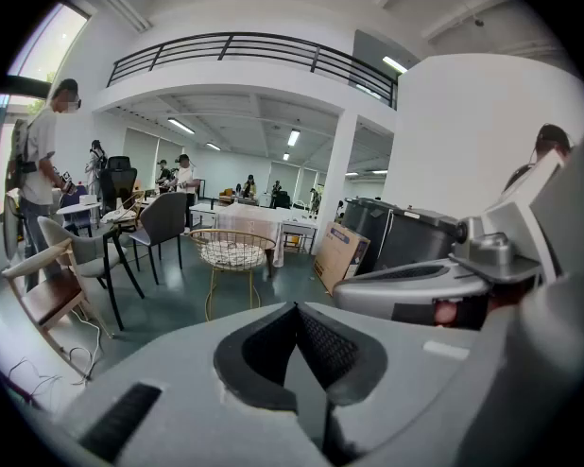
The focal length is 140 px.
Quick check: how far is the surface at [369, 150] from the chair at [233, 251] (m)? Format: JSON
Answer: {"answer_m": 4.43}
